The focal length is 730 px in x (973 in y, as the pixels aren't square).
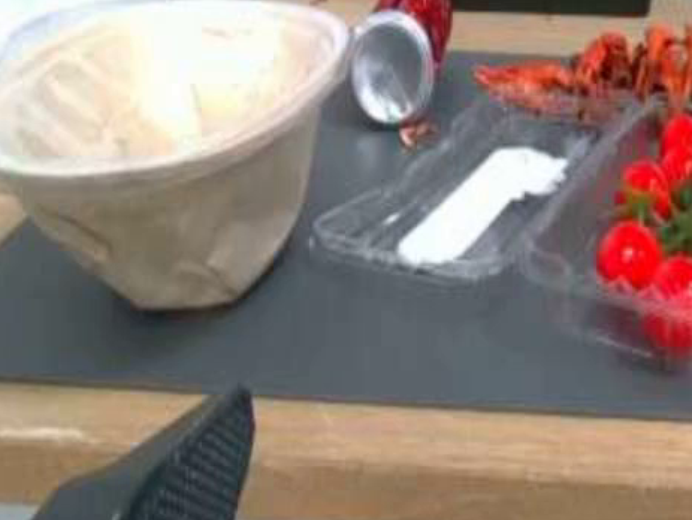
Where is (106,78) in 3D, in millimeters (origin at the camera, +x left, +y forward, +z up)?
(115, 392, 67)

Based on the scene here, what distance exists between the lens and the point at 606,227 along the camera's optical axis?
0.332 meters

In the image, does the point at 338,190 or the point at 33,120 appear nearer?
the point at 33,120

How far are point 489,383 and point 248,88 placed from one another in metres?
0.202

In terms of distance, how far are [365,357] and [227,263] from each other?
2.52 inches

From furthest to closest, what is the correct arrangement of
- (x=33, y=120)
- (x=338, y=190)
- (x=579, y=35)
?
(x=579, y=35) > (x=338, y=190) > (x=33, y=120)

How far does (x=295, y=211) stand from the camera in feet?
1.128

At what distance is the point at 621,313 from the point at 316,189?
0.638 ft

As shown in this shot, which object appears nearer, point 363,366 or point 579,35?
point 363,366

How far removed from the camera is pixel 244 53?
41.9 cm

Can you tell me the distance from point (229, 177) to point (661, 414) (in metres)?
0.170

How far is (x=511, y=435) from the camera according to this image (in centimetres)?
25.1

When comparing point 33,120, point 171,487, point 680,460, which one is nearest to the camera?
point 171,487

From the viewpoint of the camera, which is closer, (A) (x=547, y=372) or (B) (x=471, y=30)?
(A) (x=547, y=372)

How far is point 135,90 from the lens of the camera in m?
0.402

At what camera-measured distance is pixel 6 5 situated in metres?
0.408

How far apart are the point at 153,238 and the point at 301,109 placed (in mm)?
64

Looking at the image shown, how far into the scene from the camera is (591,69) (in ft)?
1.595

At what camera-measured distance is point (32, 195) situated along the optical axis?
0.841 feet

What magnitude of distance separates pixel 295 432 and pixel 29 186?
10.4cm

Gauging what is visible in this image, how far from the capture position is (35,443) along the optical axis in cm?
28.4

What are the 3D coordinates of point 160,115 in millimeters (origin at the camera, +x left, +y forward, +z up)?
(93, 407, 56)

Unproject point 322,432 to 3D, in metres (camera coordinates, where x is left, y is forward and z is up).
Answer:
(0.008, 0.264, -0.047)
